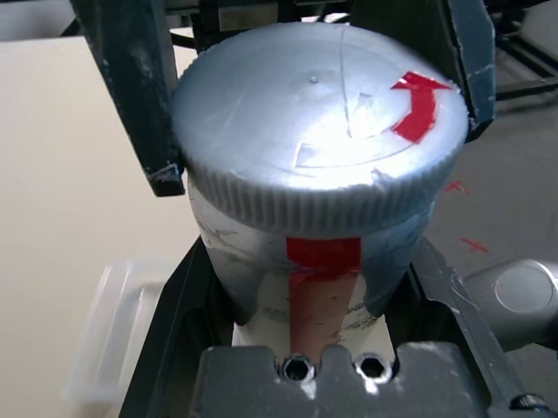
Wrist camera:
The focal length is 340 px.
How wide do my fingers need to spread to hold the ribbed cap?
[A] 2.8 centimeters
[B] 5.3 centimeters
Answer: B
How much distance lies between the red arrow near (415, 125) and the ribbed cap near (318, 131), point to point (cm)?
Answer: 1.7 centimeters
